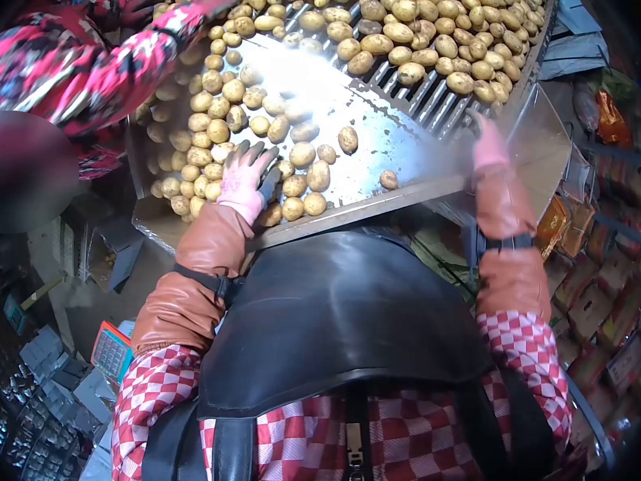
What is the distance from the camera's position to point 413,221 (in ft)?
4.373

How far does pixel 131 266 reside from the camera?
1392 millimetres

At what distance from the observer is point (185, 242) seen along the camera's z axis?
342 millimetres

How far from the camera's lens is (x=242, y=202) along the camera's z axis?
1.260 ft

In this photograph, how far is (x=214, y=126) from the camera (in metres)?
0.419

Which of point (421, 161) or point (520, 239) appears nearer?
point (520, 239)

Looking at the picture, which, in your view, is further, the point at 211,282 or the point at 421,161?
the point at 421,161

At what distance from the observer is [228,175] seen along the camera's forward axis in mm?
400

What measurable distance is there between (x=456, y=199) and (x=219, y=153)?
86.3 cm

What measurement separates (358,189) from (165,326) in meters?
0.431

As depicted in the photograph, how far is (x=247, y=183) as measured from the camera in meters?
0.386

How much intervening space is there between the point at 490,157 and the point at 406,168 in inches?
7.50

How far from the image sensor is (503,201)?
0.952 ft

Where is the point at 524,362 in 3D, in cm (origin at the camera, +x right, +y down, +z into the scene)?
(20.7, 12.2, 16.0)

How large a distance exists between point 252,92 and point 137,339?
0.462 meters

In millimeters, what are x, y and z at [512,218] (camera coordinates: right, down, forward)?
(285, -32, 281)

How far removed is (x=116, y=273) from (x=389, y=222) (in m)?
1.880

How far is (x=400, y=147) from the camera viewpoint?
474 millimetres

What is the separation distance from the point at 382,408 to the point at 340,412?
27 mm

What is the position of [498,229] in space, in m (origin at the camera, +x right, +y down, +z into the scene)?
(0.264, -0.016, 0.295)
